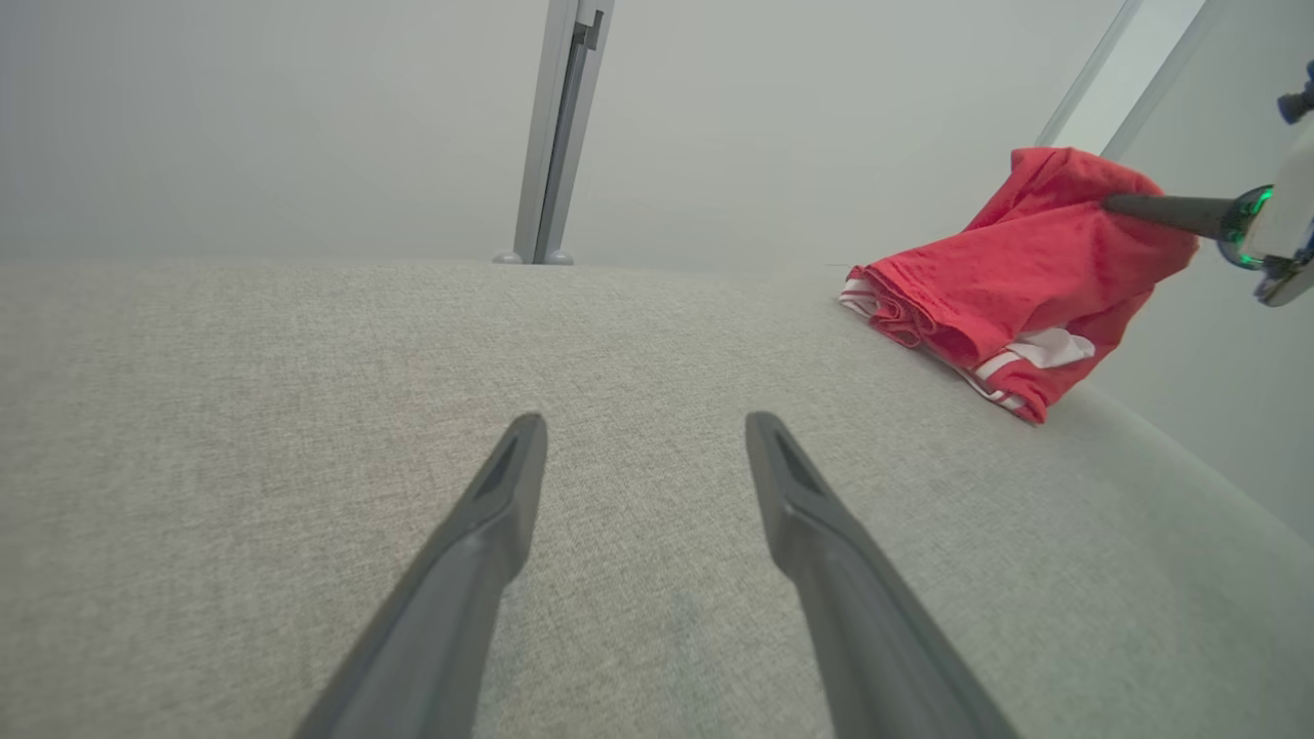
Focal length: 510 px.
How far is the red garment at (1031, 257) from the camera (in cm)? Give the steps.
True size ≈ 17.0 cm
Edges: (938, 355), (1119, 166)
Size in the image = √((1119 − 938)² + (355 − 166)²) = 262 px
Depth = focal length × true size ÷ size in the image = 510 × 17.0 ÷ 262 = 33.1 cm
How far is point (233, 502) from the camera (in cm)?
12.7
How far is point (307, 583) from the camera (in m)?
0.117
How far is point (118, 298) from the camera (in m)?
0.185
